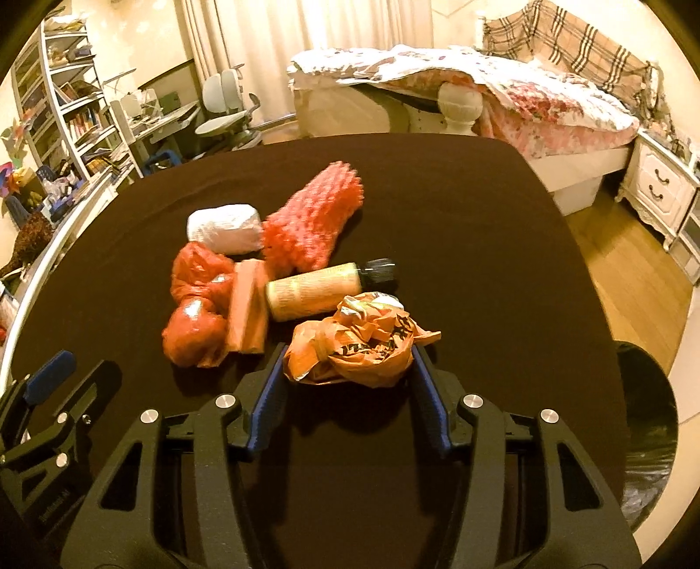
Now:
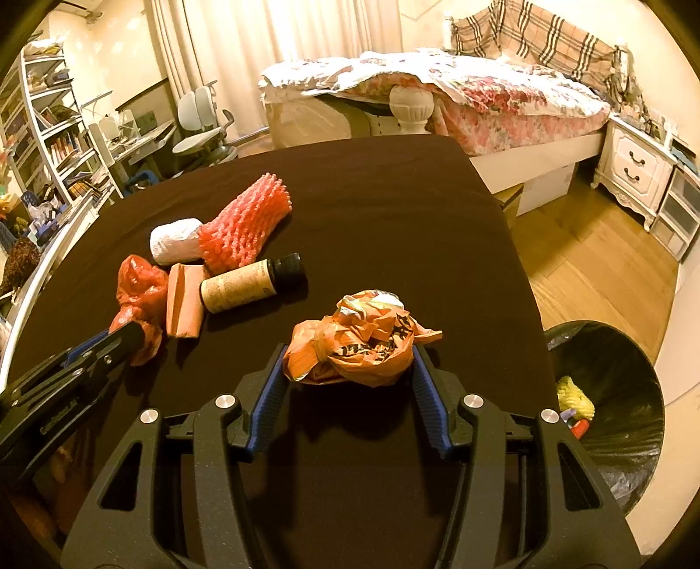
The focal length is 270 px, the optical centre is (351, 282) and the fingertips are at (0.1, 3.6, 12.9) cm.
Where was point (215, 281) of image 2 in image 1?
[286, 283]
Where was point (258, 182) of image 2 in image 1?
[328, 171]
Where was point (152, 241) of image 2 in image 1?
[191, 227]
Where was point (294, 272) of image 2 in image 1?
[389, 280]
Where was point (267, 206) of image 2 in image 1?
[341, 199]
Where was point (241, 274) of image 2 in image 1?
[322, 278]
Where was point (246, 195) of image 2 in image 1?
[319, 184]
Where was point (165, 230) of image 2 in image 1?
[209, 216]
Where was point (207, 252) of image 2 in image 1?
[271, 248]
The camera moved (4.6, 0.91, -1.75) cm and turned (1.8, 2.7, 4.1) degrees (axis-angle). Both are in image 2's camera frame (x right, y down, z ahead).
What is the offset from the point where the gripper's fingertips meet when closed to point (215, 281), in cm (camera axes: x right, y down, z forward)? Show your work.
In image 1: (286, 283)
Lens distortion: too large to triangulate
Estimated depth ~ 15.4 cm
Right of the camera ~ -8.5 cm
Down from the camera ~ -0.1 cm
Offset = (right, down, depth) - fingertips = (-8.5, -0.1, 15.4) - (0.1, 3.6, 12.9) = (-8.6, -3.7, 2.5) cm
Between the fingers? no
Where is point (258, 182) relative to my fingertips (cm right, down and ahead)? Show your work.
In image 1: (328, 171)
Lens distortion: too large to triangulate
Estimated depth ~ 19.9 cm
Right of the camera ~ -7.5 cm
Down from the camera ~ -8.1 cm
Offset = (right, down, depth) - fingertips = (-7.5, -8.1, 19.9) - (0.1, 3.6, 12.9) = (-7.6, -11.7, 7.0) cm
Between the fingers? no
